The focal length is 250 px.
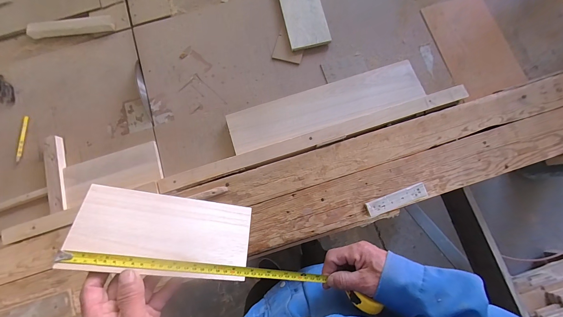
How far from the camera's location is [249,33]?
0.613m

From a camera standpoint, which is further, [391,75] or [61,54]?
[61,54]

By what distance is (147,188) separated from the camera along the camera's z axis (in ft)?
1.702

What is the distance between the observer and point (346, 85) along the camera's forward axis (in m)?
0.561

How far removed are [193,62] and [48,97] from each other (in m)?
0.357

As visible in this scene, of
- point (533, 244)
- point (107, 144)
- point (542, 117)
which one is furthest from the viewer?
point (533, 244)

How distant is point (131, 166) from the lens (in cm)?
55.2

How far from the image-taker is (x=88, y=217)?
0.306 meters

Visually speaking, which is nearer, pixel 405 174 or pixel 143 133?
pixel 405 174

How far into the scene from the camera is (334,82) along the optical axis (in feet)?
1.885

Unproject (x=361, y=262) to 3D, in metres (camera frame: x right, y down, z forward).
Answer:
(0.113, 0.146, 0.349)

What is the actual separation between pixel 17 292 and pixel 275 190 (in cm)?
56.1

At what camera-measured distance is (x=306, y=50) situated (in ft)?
1.974

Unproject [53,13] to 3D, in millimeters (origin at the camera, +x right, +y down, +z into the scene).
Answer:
(-577, -366, 629)

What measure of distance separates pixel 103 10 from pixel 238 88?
409mm

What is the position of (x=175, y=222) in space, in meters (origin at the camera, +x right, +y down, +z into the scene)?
(-0.143, 0.086, 0.336)

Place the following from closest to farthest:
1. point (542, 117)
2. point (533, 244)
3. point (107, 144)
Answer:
point (542, 117)
point (107, 144)
point (533, 244)

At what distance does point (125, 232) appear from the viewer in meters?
0.313

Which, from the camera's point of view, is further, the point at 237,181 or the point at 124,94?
the point at 124,94

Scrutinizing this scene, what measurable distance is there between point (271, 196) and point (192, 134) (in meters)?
0.239

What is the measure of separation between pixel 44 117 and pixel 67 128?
64mm

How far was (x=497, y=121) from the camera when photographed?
0.511 metres

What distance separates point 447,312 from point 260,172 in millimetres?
368
